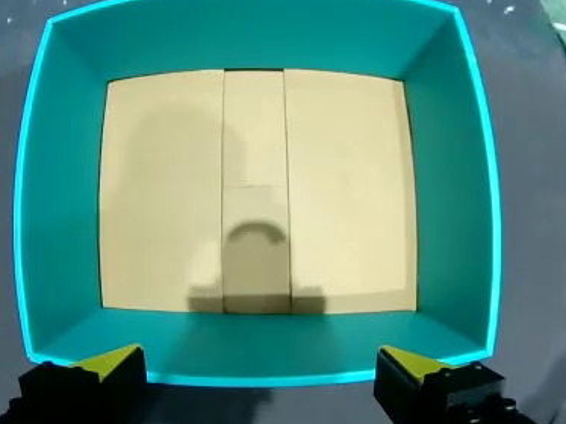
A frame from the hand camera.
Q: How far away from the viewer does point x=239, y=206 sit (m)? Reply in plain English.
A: Depth: 0.324 m.
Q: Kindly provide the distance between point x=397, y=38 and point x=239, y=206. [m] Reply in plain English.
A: Close to 0.235 m.
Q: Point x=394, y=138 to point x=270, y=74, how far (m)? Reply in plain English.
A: Best guess: 0.154 m.
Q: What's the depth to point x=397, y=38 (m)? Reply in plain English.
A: Maybe 0.268 m.
